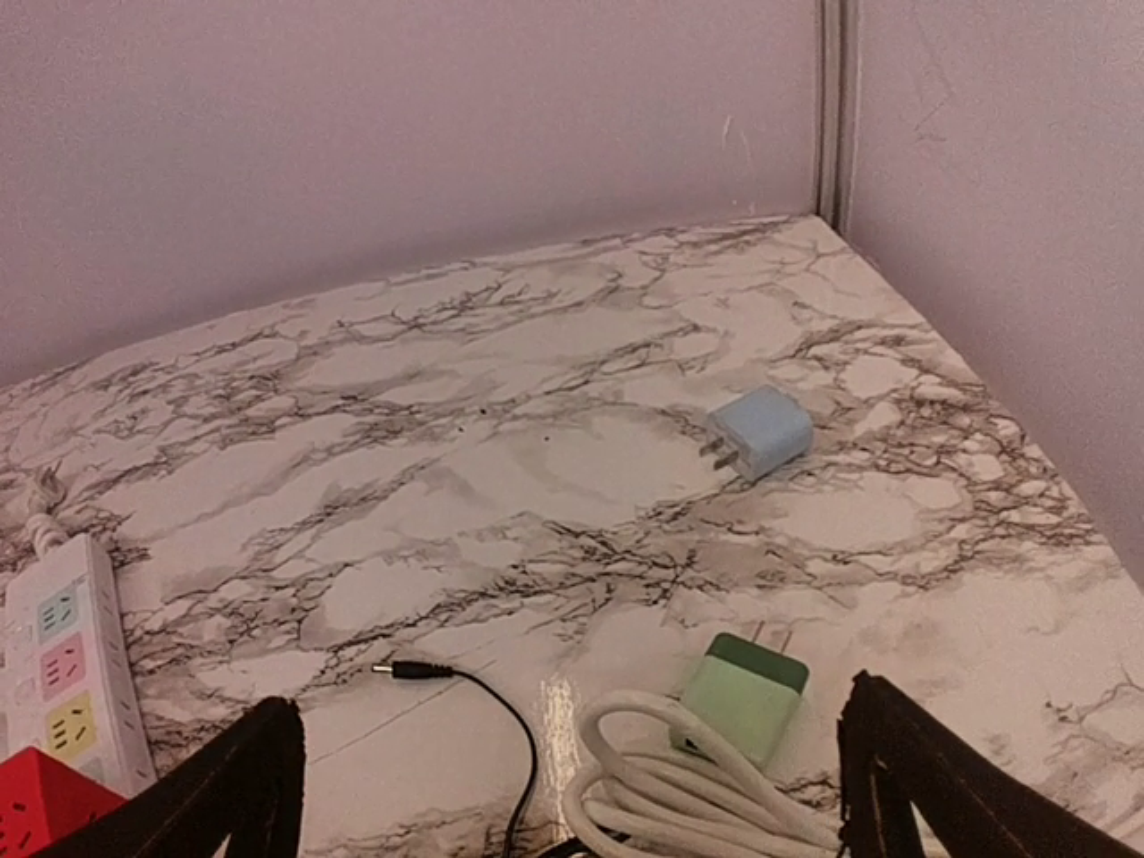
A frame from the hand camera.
The light blue plug at (760, 429) measures 5 cm across.
The camera depth at the light blue plug at (760, 429) is 31 cm.
The actual distance between the light blue plug at (760, 429) and the white power strip at (74, 706) is close to 38 cm.
